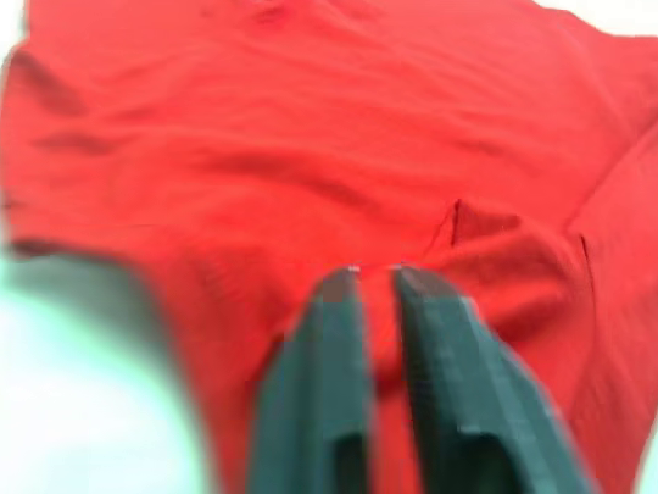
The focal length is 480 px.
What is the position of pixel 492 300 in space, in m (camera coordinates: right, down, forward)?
(0.054, 0.018, 0.158)

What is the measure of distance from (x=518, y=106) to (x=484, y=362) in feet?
0.761

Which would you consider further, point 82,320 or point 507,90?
point 507,90

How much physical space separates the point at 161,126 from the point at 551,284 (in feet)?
0.522

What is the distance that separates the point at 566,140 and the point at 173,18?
0.224 meters

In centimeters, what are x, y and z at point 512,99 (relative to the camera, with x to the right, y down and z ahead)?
(10.2, -8.2, 26.6)

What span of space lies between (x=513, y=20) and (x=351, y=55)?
157mm

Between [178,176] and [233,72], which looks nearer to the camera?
[178,176]

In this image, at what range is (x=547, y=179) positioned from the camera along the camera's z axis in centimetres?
22.4

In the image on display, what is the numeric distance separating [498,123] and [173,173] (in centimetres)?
16.6

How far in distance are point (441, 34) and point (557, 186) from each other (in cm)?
15.3

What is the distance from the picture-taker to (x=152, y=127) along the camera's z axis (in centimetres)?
18.5

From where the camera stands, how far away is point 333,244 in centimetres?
16.9

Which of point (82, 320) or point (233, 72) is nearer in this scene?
point (82, 320)

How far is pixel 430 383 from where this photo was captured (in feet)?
0.218

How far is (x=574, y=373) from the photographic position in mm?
146

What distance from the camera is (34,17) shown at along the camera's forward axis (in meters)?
0.236

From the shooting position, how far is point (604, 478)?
5.13 inches

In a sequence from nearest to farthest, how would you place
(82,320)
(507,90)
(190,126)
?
(82,320)
(190,126)
(507,90)

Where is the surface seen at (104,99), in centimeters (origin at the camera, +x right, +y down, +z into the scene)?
(-9.2, -6.0, 19.4)

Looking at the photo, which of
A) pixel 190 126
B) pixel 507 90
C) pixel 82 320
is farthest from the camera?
pixel 507 90

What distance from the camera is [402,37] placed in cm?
30.6

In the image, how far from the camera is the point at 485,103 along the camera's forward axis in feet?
0.843
